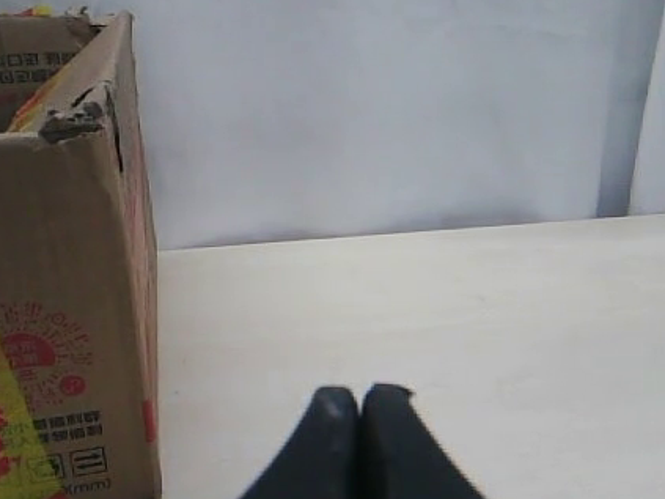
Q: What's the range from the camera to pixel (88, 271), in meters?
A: 0.313 m
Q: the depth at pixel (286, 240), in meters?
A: 0.677 m
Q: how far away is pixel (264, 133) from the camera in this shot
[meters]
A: 0.639 m
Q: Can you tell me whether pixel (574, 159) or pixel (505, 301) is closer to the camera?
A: pixel (505, 301)
